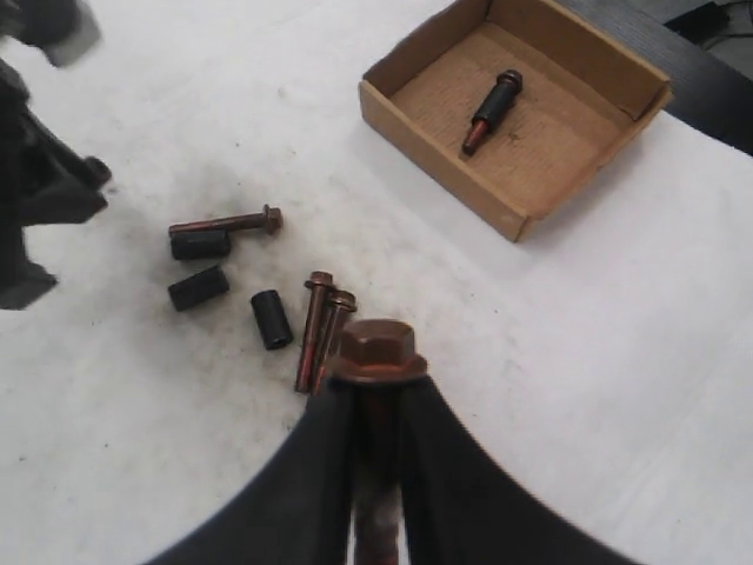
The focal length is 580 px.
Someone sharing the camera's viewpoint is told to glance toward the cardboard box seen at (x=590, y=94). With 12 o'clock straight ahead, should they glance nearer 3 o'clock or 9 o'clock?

3 o'clock

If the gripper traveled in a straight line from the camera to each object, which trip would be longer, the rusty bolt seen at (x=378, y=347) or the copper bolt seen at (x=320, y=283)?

The copper bolt

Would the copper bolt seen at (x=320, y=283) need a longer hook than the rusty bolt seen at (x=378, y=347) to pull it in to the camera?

Yes

